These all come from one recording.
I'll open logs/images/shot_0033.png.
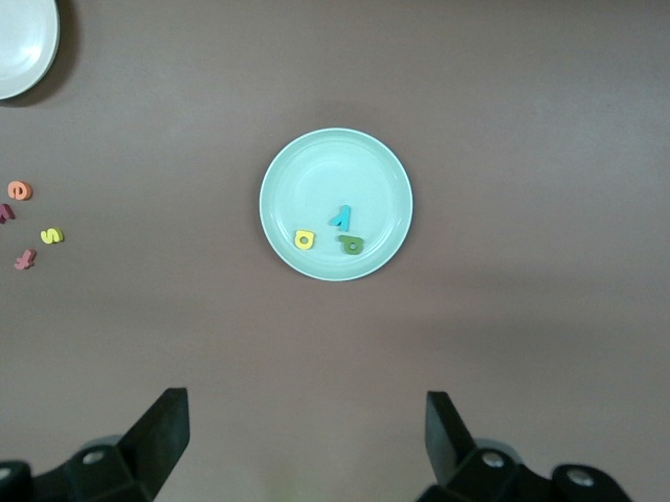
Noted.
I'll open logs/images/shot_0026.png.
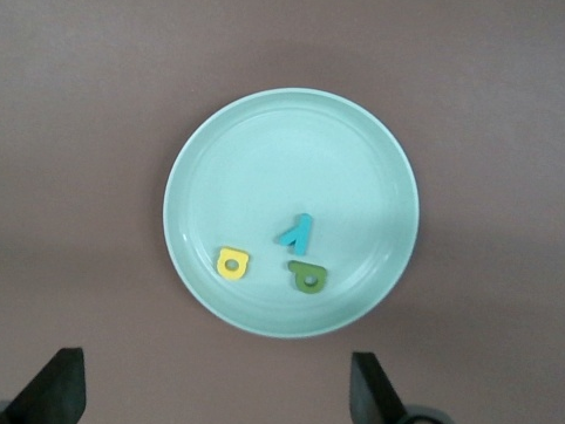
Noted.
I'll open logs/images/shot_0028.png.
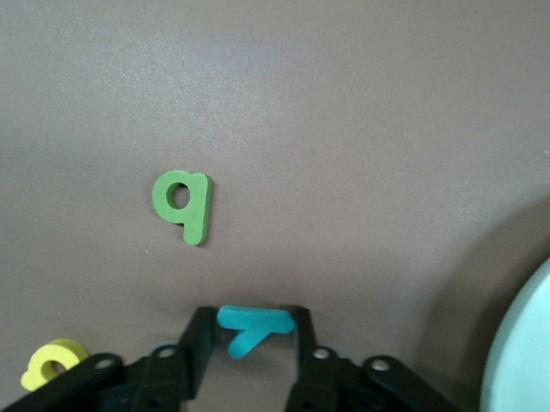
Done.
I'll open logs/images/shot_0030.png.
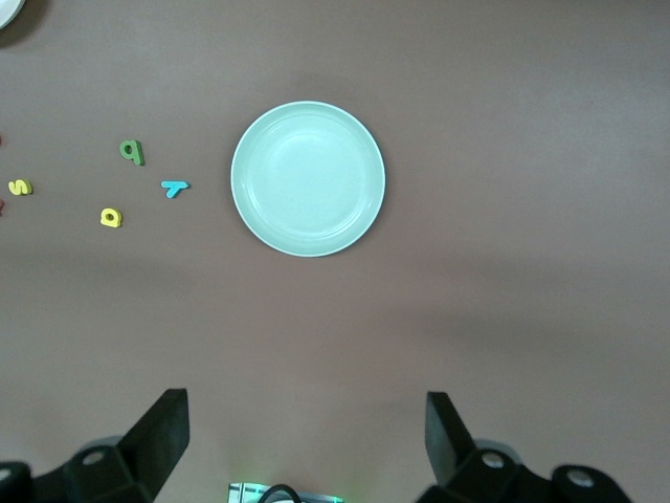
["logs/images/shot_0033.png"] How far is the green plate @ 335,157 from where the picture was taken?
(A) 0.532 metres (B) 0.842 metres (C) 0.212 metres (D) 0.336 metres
A
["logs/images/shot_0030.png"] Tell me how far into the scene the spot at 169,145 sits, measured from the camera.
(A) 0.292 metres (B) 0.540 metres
B
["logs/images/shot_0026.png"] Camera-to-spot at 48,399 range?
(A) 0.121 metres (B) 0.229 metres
A
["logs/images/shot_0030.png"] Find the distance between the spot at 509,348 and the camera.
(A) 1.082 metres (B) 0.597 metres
B
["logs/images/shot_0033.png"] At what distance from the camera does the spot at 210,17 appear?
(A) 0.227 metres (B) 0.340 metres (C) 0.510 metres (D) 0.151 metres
C
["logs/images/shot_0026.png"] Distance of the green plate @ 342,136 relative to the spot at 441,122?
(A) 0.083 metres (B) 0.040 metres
A
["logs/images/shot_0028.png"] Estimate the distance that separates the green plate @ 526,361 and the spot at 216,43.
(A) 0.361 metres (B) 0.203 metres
B
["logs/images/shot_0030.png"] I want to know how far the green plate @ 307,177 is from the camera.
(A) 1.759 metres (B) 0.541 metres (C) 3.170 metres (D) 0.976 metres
B
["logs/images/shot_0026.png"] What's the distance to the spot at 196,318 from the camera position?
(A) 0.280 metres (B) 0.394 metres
B
